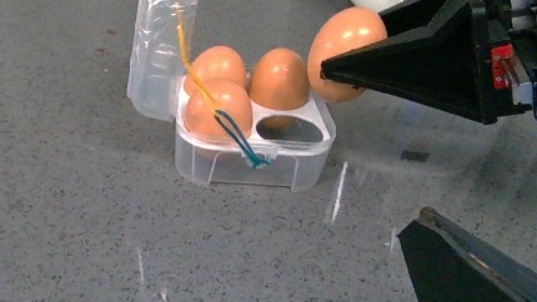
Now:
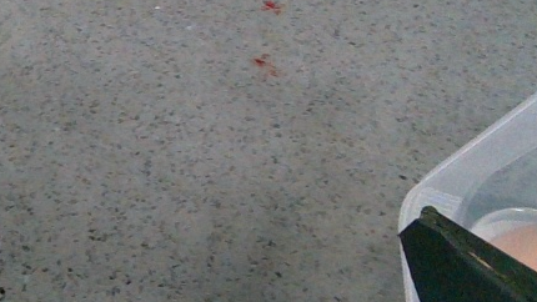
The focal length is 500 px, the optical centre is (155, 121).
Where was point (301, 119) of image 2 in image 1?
[118, 68]
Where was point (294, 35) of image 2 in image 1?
[121, 42]
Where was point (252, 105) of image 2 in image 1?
[93, 64]
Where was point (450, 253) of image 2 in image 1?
on the gripper
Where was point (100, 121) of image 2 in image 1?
[5, 69]
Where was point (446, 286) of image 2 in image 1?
on the gripper
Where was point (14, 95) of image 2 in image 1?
out of view
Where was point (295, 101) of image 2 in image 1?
[116, 63]
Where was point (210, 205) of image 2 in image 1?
[62, 94]
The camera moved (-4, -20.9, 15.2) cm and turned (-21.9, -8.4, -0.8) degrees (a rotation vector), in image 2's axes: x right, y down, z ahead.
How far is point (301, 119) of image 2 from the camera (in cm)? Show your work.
Match in image 1: (118, 68)
Lens distortion: small
Without the rotation = (118, 68) rotated by (21.9, 8.4, 0.8) degrees = (195, -145)
Disparity in y = -145 - 119 = -264 px
Pixels from centre = -145 - 121 = -266 px
Depth = (focal length · move down - pixels from centre · move ahead) / disparity = (500 · (-20.9) - (-266) · 15.2) / (-264) = (-10450 - (-4043.2)) / (-264) = -6406.8 / (-264) = 24.3 cm
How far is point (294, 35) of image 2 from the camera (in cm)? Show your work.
Match in image 1: (121, 42)
Lens distortion: small
Without the rotation = (121, 42) rotated by (21.9, 8.4, 0.8) degrees = (199, -179)
Disparity in y = -179 - 35 = -214 px
Pixels from centre = -179 - 121 = -300 px
Depth = (focal length · move down - pixels from centre · move ahead) / disparity = (500 · (-20.9) - (-300) · 15.2) / (-214) = (-10450 - (-4560)) / (-214) = -5890 / (-214) = 27.5 cm
